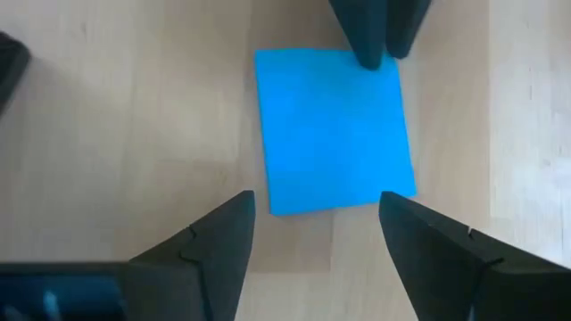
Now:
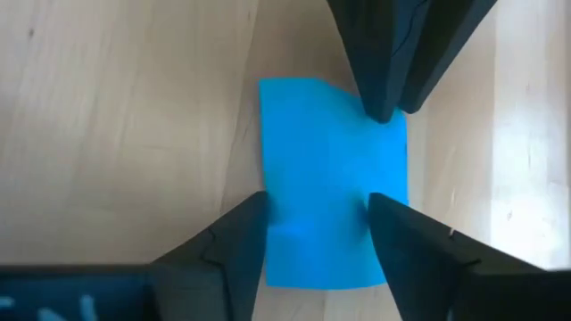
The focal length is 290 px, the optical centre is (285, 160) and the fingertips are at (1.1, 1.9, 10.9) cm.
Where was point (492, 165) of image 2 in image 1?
[488, 102]
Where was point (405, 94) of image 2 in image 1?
[390, 38]
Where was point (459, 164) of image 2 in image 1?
[455, 104]
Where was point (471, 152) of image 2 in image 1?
[466, 92]
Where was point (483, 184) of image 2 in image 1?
[480, 120]
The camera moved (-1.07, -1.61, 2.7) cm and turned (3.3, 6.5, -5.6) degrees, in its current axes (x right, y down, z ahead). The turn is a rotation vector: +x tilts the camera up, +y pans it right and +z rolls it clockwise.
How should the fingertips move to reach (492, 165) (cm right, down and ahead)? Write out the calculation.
Match in image 1: (488, 102)
Lens distortion: small
Corrected for the turn = (488, 102) rotated by (-3.3, -6.5, 5.6) degrees = (445, 139)
Shift in x = 445 − 492 = -47 px
Pixels from centre = 445 − 285 = 160 px
Depth = (focal length × move right − pixels from centre × move ahead) / shift = (290 × (-1.07) − 160 × 2.7) / (-47) = (-310.3 − 432) / (-47) = -742.3 / (-47) = 15.8 cm
Right of the camera = (x − centre x) × depth / focal length = (492 − 285) × 15.8 / 290 = 11.3 cm
Down from the camera = (y − centre y) × depth / focal length = (165 − 160) × 15.8 / 290 = 0.3 cm
Offset = (right, down, depth) − fingertips = (11.3, 0.3, 15.8) − (1.1, 1.9, 10.9) = (10.2, -1.6, 4.9) cm
Is that point where the fingertips would close? no
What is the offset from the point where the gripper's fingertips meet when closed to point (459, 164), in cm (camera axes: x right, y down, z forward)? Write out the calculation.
Match in image 1: (455, 104)
Lens distortion: small
Corrected for the turn = (455, 104) rotated by (-3.3, -6.5, 5.6) degrees = (416, 138)
Shift in x = 416 − 459 = -43 px
Pixels from centre = 416 − 285 = 131 px
Depth = (focal length × move right − pixels from centre × move ahead) / shift = (290 × (-1.07) − 131 × 2.7) / (-43) = (-310.3 − 353.7) / (-43) = -664 / (-43) = 15.4 cm
Right of the camera = (x − centre x) × depth / focal length = (459 − 285) × 15.4 / 290 = 9.2 cm
Down from the camera = (y − centre y) × depth / focal length = (164 − 160) × 15.4 / 290 = 0.2 cm
Offset = (right, down, depth) − fingertips = (9.2, 0.2, 15.4) − (1.1, 1.9, 10.9) = (8.1, -1.7, 4.5) cm
Is that point where the fingertips would close? no
